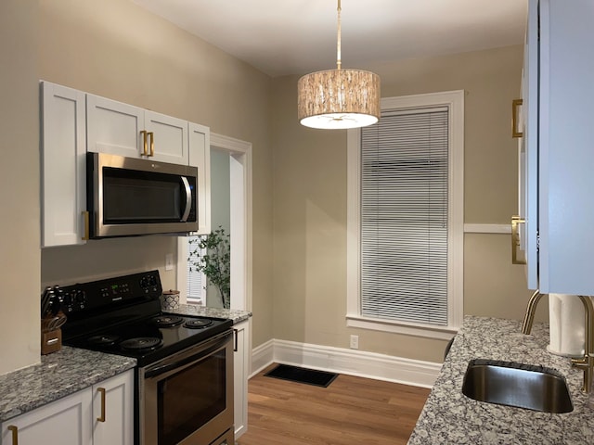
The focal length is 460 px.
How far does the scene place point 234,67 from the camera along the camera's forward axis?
389 cm

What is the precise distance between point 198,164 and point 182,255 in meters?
0.71

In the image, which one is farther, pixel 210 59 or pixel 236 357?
pixel 210 59

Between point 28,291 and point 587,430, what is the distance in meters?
2.06

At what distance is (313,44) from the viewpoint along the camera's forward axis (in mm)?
3611

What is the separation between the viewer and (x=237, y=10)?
2.99 meters

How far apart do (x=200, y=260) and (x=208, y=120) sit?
213 centimetres

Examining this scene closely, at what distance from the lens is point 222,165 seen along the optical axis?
218 inches

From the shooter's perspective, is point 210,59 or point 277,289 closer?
point 210,59

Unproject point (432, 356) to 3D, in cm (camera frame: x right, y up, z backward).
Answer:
(115, -114, -393)

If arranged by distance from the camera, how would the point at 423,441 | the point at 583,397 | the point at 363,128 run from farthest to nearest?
the point at 363,128 → the point at 583,397 → the point at 423,441

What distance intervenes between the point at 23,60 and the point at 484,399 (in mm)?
2400

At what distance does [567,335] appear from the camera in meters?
2.07

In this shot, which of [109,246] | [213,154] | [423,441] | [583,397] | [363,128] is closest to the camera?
[423,441]

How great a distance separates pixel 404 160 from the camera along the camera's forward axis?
4.01 meters

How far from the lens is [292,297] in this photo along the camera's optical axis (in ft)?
14.6

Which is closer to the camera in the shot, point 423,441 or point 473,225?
point 423,441

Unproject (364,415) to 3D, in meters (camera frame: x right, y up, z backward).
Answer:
(0.49, -1.42, -3.38)

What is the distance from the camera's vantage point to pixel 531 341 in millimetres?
2398

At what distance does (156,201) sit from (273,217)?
6.94 feet

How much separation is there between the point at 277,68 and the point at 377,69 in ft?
2.94

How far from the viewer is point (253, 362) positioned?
4.18 meters

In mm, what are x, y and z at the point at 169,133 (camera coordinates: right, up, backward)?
(-730, 507, -2635)
